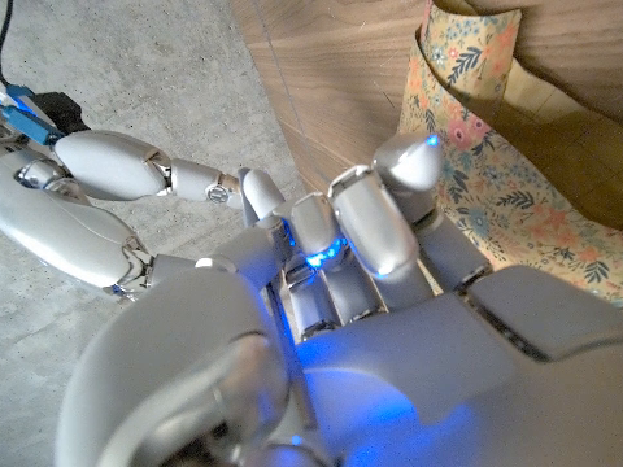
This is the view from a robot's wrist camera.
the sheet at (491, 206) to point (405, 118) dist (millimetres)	90
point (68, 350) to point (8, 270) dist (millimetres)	278
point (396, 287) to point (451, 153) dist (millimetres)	132
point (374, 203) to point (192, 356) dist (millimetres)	58
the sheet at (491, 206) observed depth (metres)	0.167
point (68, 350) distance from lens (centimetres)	93.2
